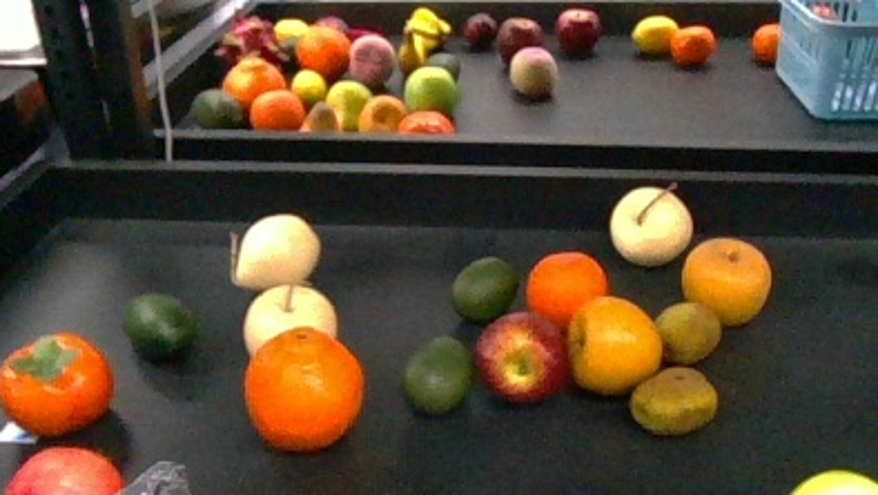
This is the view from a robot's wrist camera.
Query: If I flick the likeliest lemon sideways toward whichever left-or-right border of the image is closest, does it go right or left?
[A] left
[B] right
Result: B
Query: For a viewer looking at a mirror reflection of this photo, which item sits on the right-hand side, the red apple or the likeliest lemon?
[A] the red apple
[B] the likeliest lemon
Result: A
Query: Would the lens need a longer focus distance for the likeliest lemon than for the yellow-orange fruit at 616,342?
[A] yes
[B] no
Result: A
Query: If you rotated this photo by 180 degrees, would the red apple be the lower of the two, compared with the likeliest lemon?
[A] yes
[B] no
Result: B
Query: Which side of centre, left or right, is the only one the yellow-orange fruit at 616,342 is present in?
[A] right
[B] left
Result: A
